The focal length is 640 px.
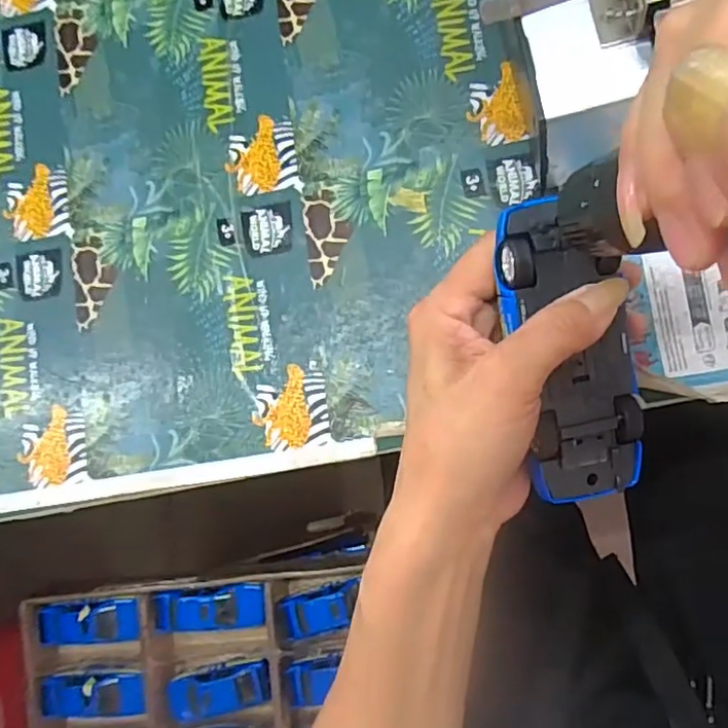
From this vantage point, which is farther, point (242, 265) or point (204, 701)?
point (204, 701)

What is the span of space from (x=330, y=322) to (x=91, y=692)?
0.654 metres

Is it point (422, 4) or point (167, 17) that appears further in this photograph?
point (167, 17)

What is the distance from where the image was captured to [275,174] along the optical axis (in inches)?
14.61

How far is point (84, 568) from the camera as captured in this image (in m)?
1.123

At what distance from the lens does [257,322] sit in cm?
36.4

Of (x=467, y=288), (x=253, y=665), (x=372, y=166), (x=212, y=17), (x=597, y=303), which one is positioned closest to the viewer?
(x=597, y=303)

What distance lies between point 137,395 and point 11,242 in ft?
0.404

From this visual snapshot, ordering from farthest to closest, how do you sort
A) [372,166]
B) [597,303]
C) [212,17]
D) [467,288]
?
[212,17] > [372,166] > [467,288] > [597,303]

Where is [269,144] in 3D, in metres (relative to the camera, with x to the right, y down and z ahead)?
(-0.051, -0.126, 0.374)

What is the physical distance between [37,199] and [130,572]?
2.949ft

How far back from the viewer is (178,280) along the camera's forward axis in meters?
0.378

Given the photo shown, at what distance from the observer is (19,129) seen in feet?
1.374

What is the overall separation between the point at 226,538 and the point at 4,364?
85.9cm

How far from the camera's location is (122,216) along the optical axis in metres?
0.393

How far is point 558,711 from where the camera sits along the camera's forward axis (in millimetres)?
415

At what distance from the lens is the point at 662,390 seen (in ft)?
0.978

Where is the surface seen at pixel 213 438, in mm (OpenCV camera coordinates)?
(-80, 41, 365)

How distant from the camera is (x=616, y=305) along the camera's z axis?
249mm

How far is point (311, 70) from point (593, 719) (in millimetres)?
443

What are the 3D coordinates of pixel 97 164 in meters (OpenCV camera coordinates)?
(-0.153, -0.118, 0.401)

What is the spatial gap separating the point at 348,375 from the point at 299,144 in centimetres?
13.5
